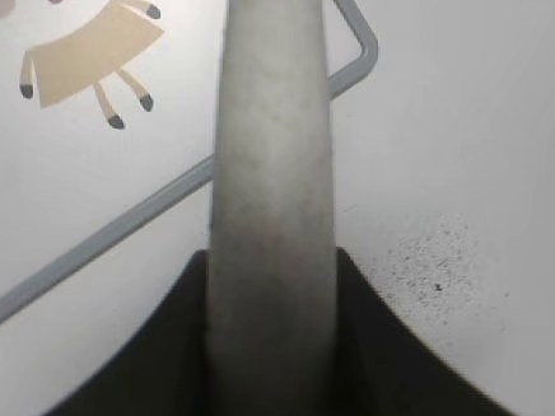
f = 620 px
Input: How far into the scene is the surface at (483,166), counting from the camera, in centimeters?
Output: 29.5cm from the camera.
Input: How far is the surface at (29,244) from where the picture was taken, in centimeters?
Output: Maybe 27.4cm.
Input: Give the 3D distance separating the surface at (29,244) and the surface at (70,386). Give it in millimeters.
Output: Roughly 68mm.
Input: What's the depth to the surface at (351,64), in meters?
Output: The surface at (351,64) sits about 0.277m away.
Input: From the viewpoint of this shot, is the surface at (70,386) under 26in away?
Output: Yes.
